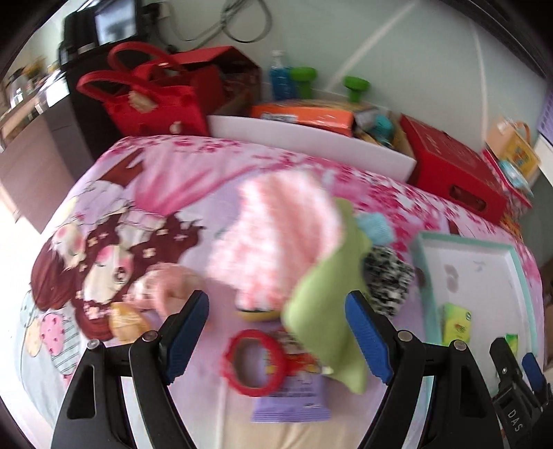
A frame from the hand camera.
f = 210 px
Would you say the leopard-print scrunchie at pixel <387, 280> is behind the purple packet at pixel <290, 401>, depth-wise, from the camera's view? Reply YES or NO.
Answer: YES
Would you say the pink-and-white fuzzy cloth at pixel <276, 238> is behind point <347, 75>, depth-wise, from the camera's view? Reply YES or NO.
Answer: NO
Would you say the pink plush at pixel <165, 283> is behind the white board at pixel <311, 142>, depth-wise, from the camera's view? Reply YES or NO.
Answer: NO
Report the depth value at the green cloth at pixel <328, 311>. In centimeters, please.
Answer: 12.8 cm
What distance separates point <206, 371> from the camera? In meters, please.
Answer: 0.150 m
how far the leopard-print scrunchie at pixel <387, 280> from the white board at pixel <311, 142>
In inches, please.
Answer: 10.8 in
